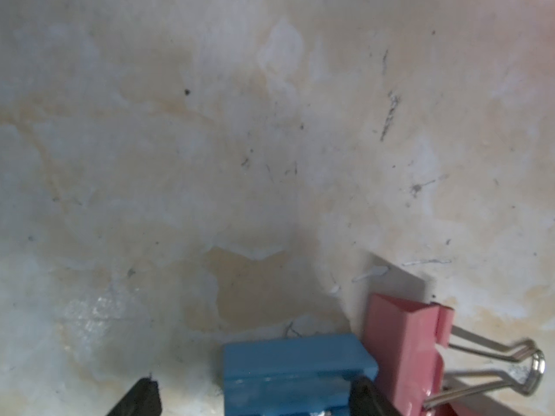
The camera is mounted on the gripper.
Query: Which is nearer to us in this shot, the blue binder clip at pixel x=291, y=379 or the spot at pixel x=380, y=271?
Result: blue binder clip at pixel x=291, y=379
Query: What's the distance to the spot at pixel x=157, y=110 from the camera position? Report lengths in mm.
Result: 99
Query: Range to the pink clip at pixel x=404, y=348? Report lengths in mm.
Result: 99
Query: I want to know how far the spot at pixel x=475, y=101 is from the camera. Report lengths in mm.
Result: 118
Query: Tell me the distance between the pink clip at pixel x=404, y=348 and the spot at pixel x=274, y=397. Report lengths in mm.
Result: 46
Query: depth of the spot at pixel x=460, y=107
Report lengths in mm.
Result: 117
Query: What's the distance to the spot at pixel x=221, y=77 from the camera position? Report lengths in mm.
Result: 102
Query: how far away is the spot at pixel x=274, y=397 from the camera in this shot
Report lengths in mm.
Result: 91
